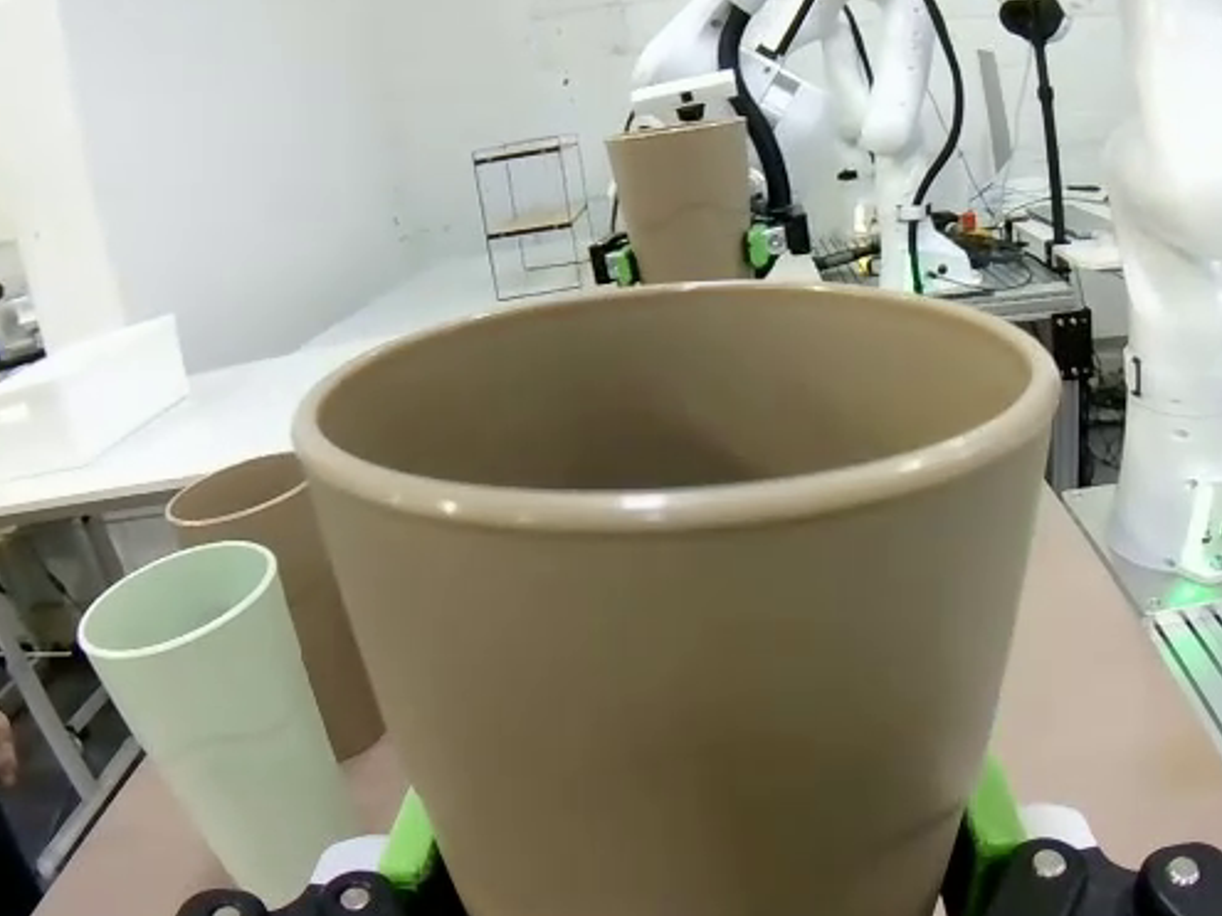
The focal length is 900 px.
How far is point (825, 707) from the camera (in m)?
0.069
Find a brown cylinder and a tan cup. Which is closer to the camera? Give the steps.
Brown cylinder: pixel (680, 176), depth: about 48.5 cm
Tan cup: pixel (680, 546), depth: about 6.1 cm
Depths: 6.1 < 48.5
Closer to the camera: tan cup
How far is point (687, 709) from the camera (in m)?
0.067
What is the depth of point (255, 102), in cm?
229.2
